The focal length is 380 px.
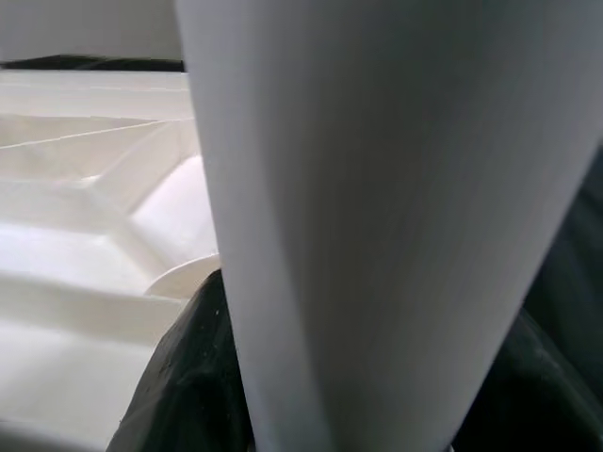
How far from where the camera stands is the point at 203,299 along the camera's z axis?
6.6 cm

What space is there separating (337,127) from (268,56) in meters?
0.01

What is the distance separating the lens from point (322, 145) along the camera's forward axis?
46 mm

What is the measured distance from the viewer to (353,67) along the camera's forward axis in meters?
0.04

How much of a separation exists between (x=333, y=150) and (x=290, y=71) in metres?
0.01

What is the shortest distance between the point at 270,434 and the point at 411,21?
61mm

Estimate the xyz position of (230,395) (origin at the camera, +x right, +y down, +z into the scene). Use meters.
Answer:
(-0.011, 0.027, 0.059)

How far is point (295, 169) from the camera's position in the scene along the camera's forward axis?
0.157ft

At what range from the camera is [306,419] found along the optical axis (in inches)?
2.28

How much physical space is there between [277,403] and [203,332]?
0.02 metres

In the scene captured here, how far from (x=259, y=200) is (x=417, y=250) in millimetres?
22

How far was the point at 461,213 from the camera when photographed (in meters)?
0.05

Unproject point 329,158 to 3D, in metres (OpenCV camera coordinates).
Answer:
(0.003, -0.007, 0.046)

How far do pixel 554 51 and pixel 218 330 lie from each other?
0.190 ft

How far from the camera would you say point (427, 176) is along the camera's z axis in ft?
0.15

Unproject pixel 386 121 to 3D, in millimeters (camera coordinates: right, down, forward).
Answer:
(10, -11, 44)

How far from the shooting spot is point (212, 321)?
62mm

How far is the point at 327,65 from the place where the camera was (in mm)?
42
